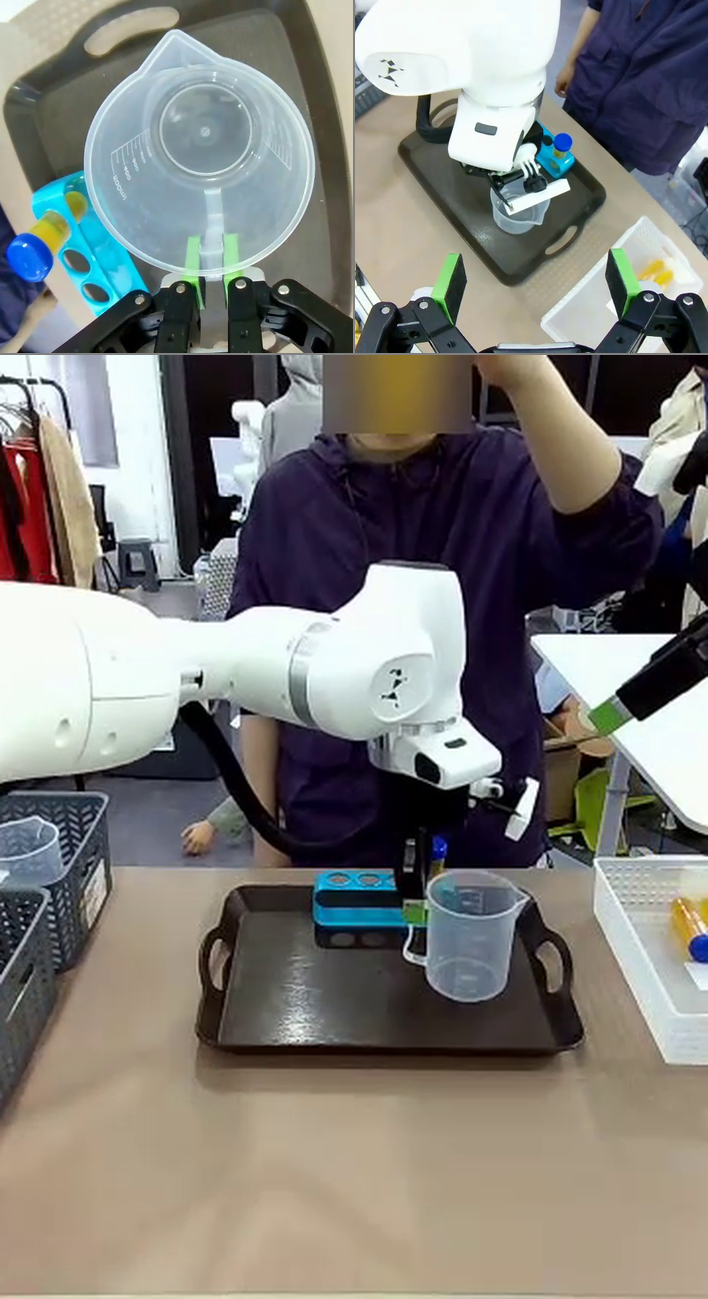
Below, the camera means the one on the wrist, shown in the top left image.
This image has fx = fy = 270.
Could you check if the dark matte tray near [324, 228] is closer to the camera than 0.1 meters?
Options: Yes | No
No
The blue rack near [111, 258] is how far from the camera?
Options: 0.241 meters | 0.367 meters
0.241 meters
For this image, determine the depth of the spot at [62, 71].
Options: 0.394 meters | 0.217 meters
0.217 meters
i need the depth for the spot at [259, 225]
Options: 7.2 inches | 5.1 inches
5.1 inches
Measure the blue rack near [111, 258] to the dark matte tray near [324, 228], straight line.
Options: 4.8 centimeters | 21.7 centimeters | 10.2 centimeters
21.7 centimeters
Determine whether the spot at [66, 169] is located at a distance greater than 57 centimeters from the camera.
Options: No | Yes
No
